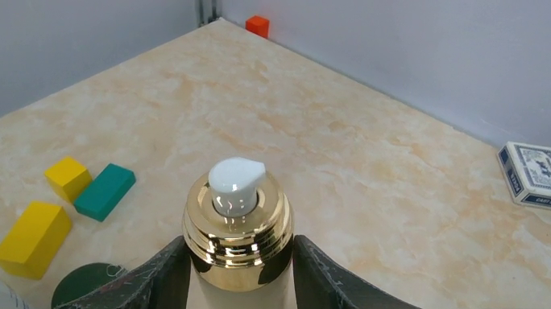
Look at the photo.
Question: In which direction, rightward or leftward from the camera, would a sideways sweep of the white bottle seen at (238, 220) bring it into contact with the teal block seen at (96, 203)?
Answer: leftward

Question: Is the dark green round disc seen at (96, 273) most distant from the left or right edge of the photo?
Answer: right

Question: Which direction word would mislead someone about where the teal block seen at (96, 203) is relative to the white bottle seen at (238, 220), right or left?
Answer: right

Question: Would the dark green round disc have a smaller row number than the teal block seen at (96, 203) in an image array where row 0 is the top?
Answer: no

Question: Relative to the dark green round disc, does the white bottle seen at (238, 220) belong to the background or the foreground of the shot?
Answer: the foreground

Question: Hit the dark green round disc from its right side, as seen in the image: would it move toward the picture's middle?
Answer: no

